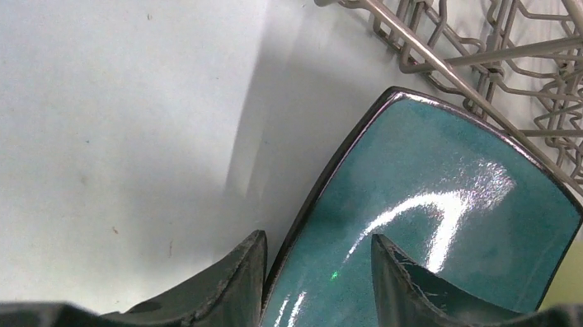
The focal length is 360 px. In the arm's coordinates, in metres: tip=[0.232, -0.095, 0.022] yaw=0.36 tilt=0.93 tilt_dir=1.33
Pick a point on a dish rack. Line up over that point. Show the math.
Dish rack: at (551, 72)
Spot straight below the gripper: (320, 240)
Error right in the picture ≈ 0.249 m
Error up in the picture ≈ 0.099 m
Picture right, in the arm's axes = (cos(yaw), sin(yaw)) = (cos(0.36), sin(0.36)) = (0.936, 0.352)
Picture up, in the arm's axes = (-sin(yaw), cos(yaw)) = (-0.352, 0.936)
Move = error right × picture right + error up × picture up = 0.249 × (0.936, 0.352) + 0.099 × (-0.352, 0.936) = (0.198, 0.180) m
New position = tip + move = (0.232, -0.095) + (0.198, 0.180) = (0.430, 0.085) m
Length of the move = √(0.198² + 0.180²) = 0.268 m
Lined up already (within 0.02 m)? 0.268 ≥ 0.02, so no
